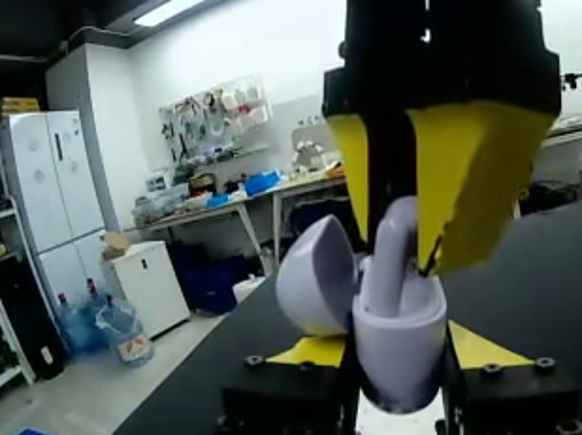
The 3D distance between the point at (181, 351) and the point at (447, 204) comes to 258.6 centimetres.
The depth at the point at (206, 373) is 43.2 centimetres.
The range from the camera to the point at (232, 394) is 7.8 centimetres.
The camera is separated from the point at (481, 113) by 5.9 centimetres.
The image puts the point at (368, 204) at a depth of 9.7 centimetres.
